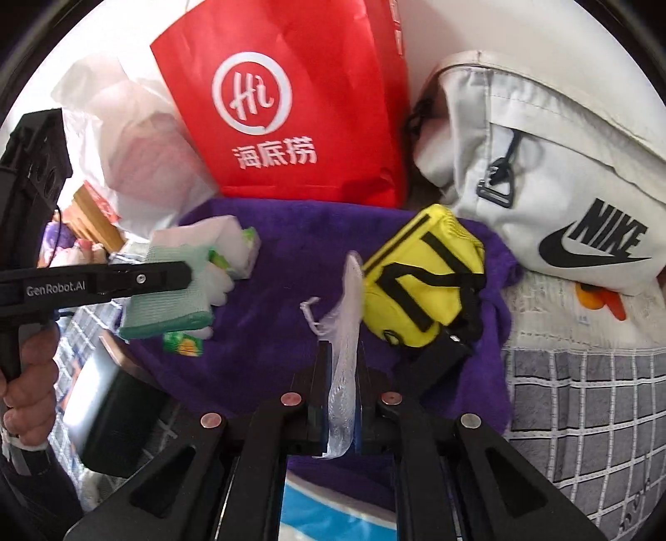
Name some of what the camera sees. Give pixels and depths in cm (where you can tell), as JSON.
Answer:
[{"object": "mesh pouch", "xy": [346, 333]}, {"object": "yellow bag", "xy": [421, 275], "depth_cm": 15.0}, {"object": "red bag", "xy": [283, 104], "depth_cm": 17.2}]

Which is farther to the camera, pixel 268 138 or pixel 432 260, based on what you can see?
pixel 268 138

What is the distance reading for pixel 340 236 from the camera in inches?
9.34

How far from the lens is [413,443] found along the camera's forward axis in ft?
0.179

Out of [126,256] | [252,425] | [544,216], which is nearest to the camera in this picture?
[252,425]

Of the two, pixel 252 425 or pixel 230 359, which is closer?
pixel 252 425

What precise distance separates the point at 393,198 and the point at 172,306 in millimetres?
203

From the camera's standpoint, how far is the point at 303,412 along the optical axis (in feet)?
0.238

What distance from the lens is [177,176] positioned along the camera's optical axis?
0.267 m

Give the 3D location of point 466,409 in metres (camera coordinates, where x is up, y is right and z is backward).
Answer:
(-0.070, 0.072, -0.119)

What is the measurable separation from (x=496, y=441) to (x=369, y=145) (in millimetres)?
207

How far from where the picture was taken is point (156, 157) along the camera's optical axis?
23.7 centimetres

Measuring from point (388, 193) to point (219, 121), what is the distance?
18.4 cm

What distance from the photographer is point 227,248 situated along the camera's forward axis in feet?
0.644

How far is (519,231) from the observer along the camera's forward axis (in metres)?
0.168

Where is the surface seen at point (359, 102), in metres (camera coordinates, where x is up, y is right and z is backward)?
(0.135, 0.015, -0.157)

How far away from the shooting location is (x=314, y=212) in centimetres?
24.3

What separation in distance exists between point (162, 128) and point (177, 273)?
269mm
